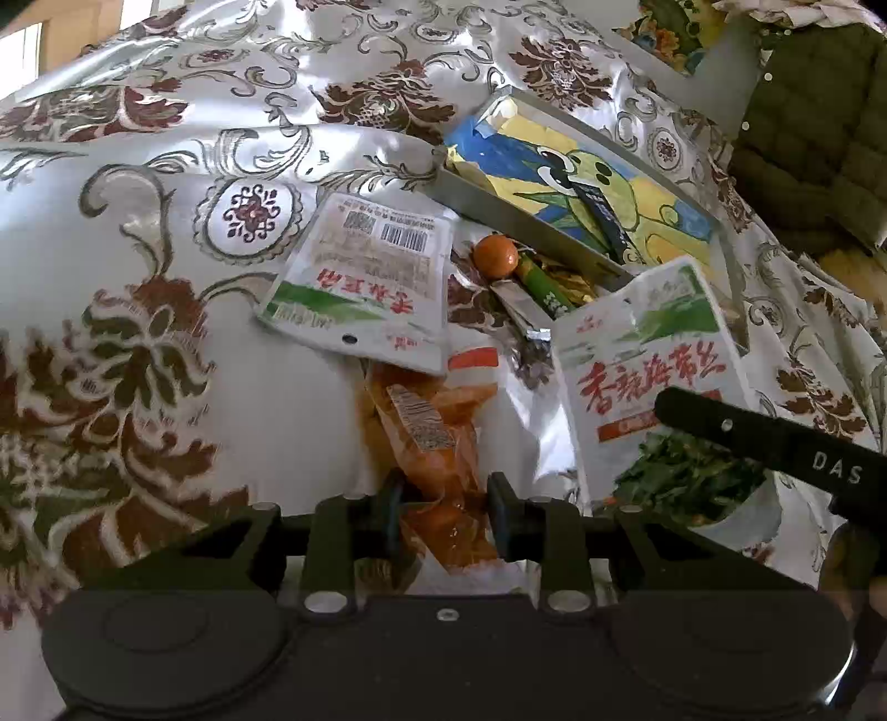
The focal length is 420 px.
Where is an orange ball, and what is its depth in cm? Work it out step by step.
Location: (494, 254)
Edges: (480, 272), (512, 240)
Apparent size = sqrt((512 - 480)**2 + (272 - 240)**2) = 45 px
True size ~ 3.4 cm
Depth = focal length * true size / apparent size = 420 * 3.4 / 45 = 31.7 cm
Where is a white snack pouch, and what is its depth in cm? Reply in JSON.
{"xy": [361, 286], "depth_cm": 22.1}
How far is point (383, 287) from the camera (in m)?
0.229
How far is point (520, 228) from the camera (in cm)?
32.9
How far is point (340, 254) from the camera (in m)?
0.237
